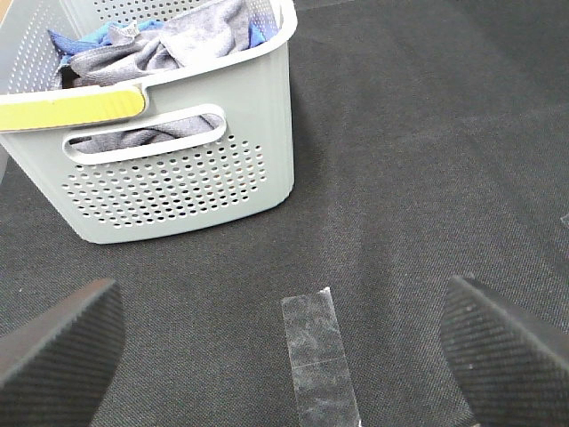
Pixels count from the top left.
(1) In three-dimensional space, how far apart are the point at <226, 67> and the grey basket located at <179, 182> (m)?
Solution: 0.123 meters
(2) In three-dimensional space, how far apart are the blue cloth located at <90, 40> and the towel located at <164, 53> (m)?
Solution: 0.151 meters
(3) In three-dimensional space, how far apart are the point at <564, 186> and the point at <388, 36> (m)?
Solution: 0.329 meters
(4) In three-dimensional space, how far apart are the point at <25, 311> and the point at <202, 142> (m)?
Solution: 0.235 meters
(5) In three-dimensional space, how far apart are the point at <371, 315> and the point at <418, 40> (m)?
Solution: 0.434 meters
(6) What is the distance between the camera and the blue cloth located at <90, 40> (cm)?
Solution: 56.2 centimeters
